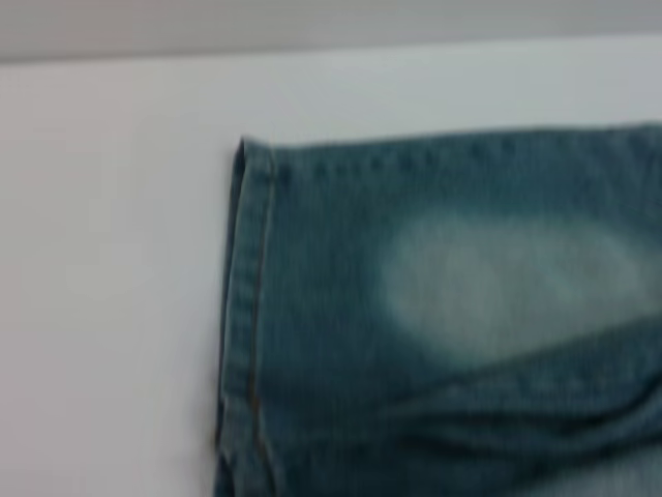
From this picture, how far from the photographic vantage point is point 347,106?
41.7 centimetres

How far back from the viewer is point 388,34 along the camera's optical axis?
43.2cm

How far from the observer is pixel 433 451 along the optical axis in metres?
0.30

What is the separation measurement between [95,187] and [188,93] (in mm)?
90

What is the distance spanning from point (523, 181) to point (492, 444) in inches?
6.61

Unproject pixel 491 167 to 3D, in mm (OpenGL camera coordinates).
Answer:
(105, 53, -395)

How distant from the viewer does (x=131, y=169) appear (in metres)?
0.38

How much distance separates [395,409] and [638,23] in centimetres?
34.2

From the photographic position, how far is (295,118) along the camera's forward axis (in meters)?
0.41

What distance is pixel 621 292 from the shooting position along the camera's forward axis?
0.35m

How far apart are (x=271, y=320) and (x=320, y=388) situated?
45 mm

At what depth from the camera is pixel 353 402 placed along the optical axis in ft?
1.01

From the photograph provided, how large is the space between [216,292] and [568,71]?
29.3 centimetres

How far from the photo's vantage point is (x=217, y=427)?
310mm

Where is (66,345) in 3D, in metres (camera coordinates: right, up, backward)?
(-0.131, -0.048, -0.324)

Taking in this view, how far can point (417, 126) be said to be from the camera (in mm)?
411

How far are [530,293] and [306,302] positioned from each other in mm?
124

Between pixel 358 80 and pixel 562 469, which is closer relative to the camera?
pixel 562 469

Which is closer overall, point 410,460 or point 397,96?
point 410,460

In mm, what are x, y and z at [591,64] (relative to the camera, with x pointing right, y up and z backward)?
(190, 133, -452)
